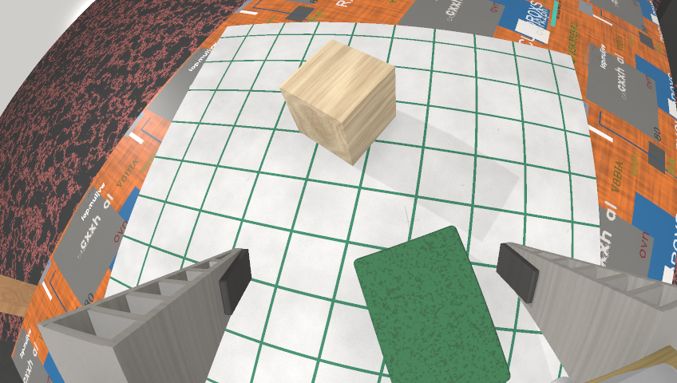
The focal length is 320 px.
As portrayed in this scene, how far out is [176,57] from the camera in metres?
1.73

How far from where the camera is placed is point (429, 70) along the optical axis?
0.27 m

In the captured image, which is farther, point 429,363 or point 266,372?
point 266,372

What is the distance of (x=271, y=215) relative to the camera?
23.4 centimetres

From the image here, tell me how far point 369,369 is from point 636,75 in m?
0.40

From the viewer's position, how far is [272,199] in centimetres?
23.9

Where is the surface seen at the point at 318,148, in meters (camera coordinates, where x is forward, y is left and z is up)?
(0.251, 0.016, 0.034)

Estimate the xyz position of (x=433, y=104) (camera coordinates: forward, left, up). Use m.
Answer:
(0.252, -0.077, 0.072)

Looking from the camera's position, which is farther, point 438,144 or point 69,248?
point 69,248

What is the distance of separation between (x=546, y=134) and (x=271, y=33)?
0.955ft

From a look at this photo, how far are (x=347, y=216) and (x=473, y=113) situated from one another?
132 mm

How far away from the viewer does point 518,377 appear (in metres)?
0.16

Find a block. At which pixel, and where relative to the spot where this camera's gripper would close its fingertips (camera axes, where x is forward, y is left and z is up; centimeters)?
[342, 99], offset (8.7, 1.2, 8.2)

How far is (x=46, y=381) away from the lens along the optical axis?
200 millimetres

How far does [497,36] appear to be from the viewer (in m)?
0.28

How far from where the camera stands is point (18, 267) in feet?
4.37

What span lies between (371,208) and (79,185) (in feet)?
6.45

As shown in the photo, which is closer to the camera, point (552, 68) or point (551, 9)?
point (552, 68)

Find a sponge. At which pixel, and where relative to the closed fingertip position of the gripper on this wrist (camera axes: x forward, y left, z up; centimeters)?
[431,312], offset (5.3, -3.6, -4.0)
